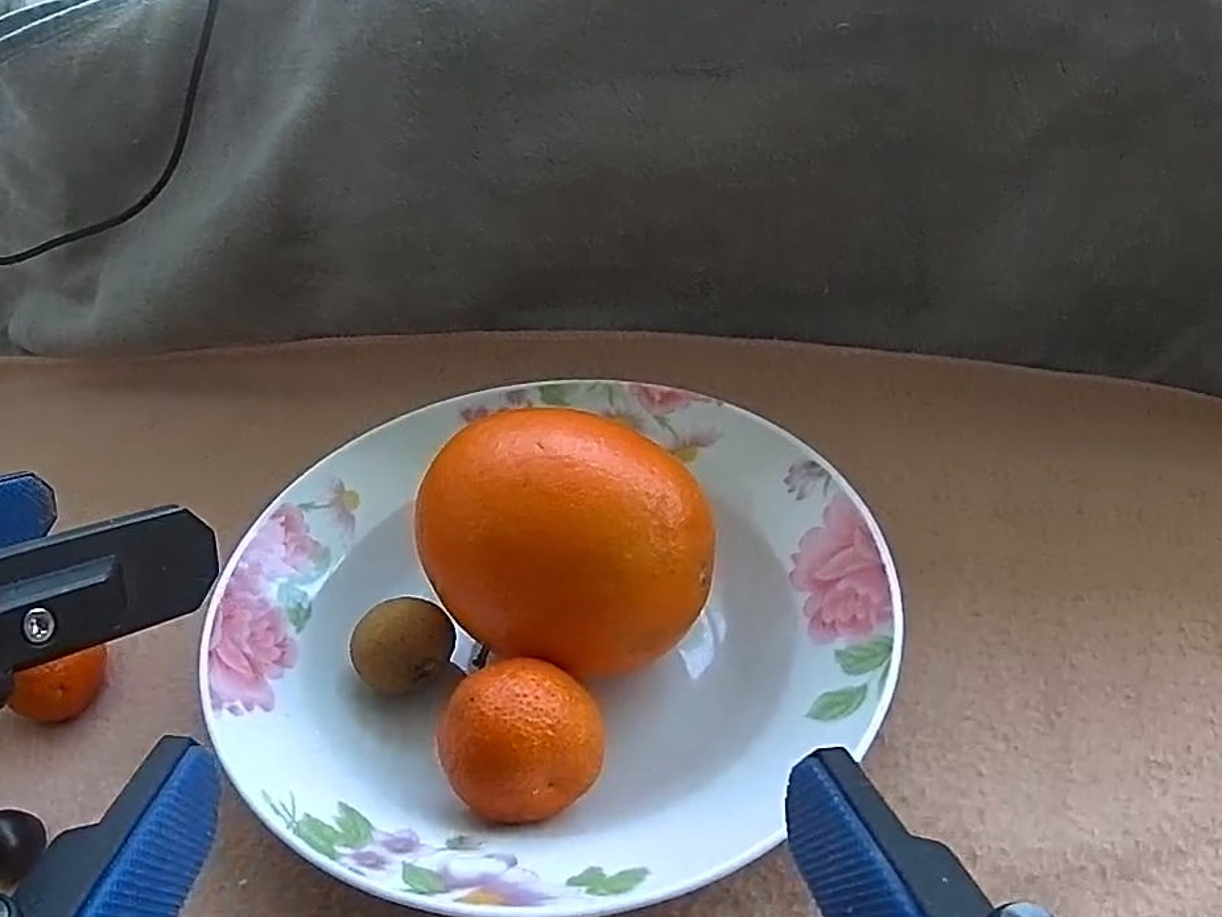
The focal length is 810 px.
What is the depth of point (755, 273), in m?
0.277
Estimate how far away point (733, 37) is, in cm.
21.7
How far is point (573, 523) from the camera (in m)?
0.174
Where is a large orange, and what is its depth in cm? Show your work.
Pixel: (568, 542)
Endpoints: (418, 496), (710, 581)
Size in the image = sqrt((710 - 418)**2 + (581 - 496)**2) = 304 px
Physical size ~ 7.1 cm
Depth = focal length * physical size / size in the image = 810 * 7.1 / 304 = 18.9 cm
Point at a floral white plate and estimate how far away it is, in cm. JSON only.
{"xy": [788, 668], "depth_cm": 18.6}
